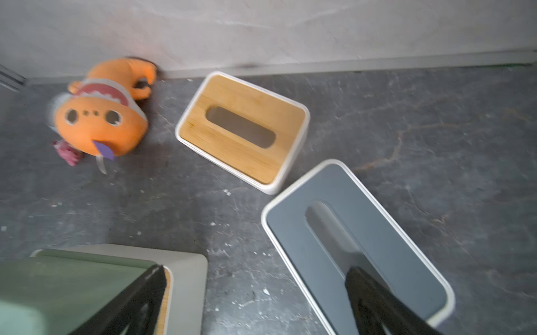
Input: side-to-side offset of the white grey-lidded box at x=331, y=229 from fingertips
(Unit: cm)
Output: right: 8.3
Input: How much does the wrist need to advance for the fingertips to be even with the orange fish toy (cm)?
Output: 22.9
Input: In which direction and by how much should the end effector translate sideways to align with the orange fish toy (cm)?
Output: left: 25.2
Input: The white grey-lidded box at x=331, y=229: still ahead of the fingertips after they advance 24 cm in the direction they face?
Output: no
Input: Where does the orange fish toy lie vertically with respect to the gripper's line of approach, according to the wrist camera (cm)?
Output: up: 2.2
